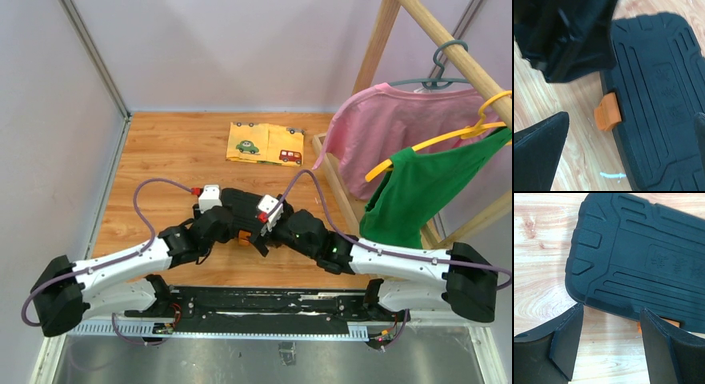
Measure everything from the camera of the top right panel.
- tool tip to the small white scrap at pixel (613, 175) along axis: 0.01 m.
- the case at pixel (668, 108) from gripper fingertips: 0.11 m.
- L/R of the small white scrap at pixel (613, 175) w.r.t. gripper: Left.
